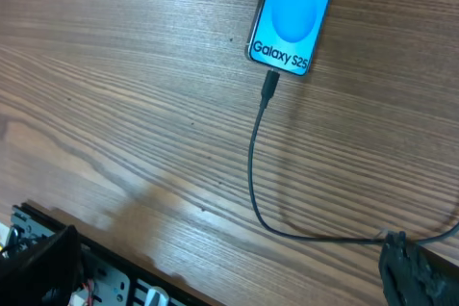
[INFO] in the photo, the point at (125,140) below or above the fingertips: above
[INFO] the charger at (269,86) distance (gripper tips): 0.238 m
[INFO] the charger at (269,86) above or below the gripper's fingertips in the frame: above
